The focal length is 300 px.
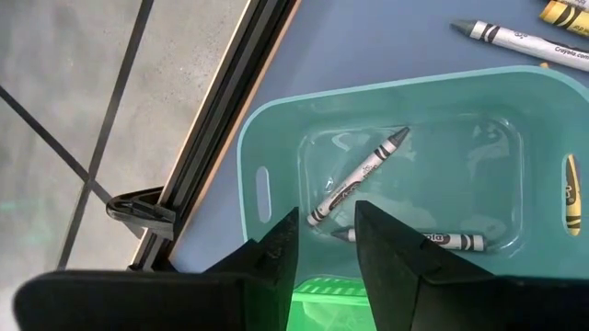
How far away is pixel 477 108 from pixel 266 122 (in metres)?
0.113

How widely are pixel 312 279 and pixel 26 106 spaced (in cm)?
250.2

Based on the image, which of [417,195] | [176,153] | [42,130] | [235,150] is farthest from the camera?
[42,130]

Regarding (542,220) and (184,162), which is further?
(184,162)

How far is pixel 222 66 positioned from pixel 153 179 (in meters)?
1.371

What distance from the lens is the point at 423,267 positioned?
0.207 feet

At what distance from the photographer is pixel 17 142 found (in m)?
1.991

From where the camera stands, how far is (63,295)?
3.6cm

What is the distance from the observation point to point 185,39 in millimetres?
1263

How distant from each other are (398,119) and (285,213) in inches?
3.66

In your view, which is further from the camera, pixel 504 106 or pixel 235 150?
pixel 235 150

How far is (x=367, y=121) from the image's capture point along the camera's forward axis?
186mm

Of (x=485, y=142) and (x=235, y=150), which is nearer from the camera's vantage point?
(x=485, y=142)

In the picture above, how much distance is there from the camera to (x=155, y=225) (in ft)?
0.804

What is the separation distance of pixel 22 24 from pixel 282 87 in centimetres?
247.4

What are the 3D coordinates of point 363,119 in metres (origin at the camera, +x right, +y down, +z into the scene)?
(0.041, -0.030, 0.184)

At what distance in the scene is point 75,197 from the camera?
1.755 metres

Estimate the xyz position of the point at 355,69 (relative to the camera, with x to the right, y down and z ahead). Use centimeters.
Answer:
(3.8, -6.4, 19.3)

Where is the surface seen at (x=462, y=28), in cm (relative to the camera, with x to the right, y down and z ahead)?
(9.2, -7.8, 16.4)

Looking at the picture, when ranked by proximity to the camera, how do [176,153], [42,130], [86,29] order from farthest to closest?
[42,130] > [86,29] > [176,153]

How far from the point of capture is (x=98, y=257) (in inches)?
66.97

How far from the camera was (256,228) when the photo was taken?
174mm

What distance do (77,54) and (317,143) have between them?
1.953 m
